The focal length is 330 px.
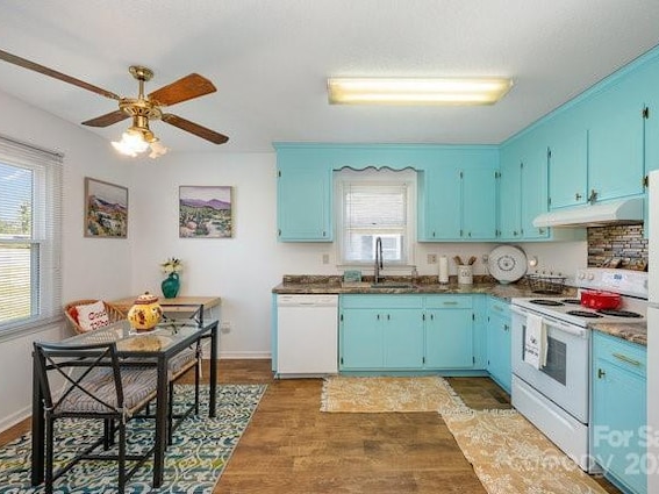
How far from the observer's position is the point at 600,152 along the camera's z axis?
2222 millimetres

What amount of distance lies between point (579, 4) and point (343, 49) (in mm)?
1152

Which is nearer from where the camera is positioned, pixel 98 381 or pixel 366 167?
pixel 98 381

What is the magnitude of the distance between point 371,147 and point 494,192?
4.74 ft

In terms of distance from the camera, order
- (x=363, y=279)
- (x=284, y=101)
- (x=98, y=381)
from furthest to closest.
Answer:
1. (x=363, y=279)
2. (x=284, y=101)
3. (x=98, y=381)

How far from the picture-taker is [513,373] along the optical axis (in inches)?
106

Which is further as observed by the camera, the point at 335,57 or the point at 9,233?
the point at 9,233

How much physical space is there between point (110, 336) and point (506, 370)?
313cm

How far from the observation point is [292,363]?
11.0ft

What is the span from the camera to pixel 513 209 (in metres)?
3.28

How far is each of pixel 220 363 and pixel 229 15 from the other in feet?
11.2

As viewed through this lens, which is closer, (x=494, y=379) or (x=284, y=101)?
(x=284, y=101)

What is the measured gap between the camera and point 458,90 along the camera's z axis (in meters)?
2.25

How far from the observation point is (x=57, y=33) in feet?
5.99

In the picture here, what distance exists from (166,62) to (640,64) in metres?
2.85

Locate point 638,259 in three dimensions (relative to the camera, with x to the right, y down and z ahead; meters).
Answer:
(2.13, 0.09, 2.19)

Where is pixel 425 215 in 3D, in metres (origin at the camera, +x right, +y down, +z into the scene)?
(1.07, -0.35, 3.61)

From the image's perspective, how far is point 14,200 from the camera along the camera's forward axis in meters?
2.66

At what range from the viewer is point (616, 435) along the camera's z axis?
1745 mm

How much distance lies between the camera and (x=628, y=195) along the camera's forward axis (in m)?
1.99

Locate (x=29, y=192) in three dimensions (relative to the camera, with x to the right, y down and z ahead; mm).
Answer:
(-2436, -445, 2786)

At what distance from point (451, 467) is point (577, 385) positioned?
0.92m

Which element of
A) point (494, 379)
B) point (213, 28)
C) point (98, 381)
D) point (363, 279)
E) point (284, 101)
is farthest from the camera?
point (363, 279)
